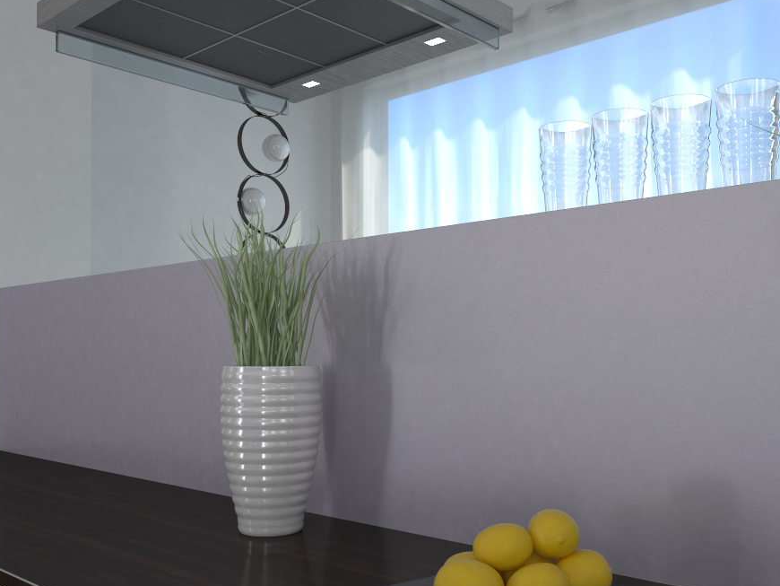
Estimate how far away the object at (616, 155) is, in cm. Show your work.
Edges: (619, 108), (625, 200)
Physical size ~ 11.8 cm
Apparent size = sqrt((625 - 619)**2 + (200 - 108)**2) = 92 px
Focal length ~ 800 px
Depth = focal length * physical size / apparent size = 800 * 11.8 / 92 = 102.6 cm
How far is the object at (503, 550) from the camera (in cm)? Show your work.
Edges: (472, 547), (533, 547)
Physical size ~ 6.1 cm
Apparent size = 533 - 472 = 61 px
Depth = focal length * physical size / apparent size = 800 * 6.1 / 61 = 80.0 cm
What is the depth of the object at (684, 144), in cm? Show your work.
Edges: (679, 94), (679, 192)
Physical size ~ 11.8 cm
Apparent size = 192 - 94 = 98 px
Depth = focal length * physical size / apparent size = 800 * 11.8 / 98 = 96.3 cm
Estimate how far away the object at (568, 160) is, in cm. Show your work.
Edges: (564, 121), (569, 208)
Physical size ~ 11.7 cm
Apparent size = sqrt((569 - 564)**2 + (208 - 121)**2) = 87 px
Depth = focal length * physical size / apparent size = 800 * 11.7 / 87 = 107.6 cm
